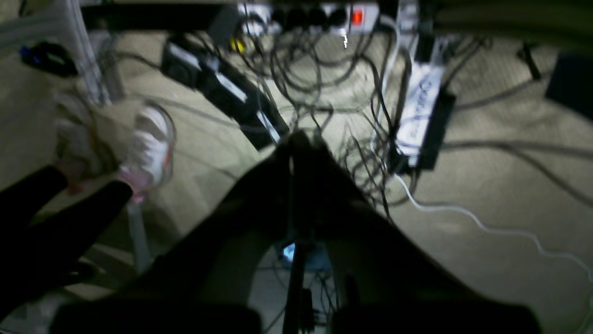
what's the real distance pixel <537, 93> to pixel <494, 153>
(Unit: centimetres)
13.2 centimetres

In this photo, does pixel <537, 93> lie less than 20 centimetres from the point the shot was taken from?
no

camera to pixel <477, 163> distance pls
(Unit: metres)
0.547 metres

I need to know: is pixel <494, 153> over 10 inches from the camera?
yes

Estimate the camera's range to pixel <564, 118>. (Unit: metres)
0.465 metres

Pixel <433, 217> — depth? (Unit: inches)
24.9 inches

